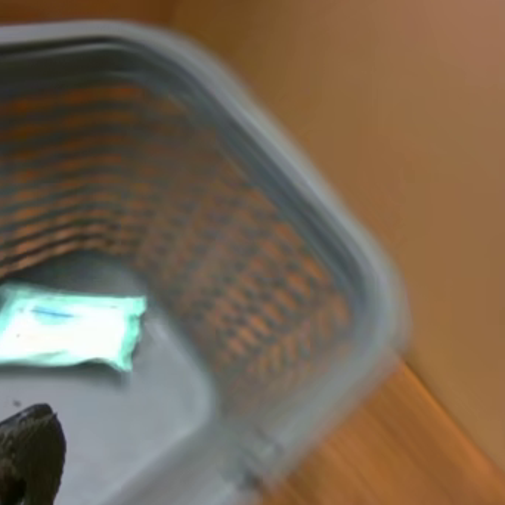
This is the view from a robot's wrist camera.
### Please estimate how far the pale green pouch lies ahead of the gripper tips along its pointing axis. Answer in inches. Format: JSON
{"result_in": 11}

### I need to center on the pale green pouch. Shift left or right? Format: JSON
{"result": "left"}

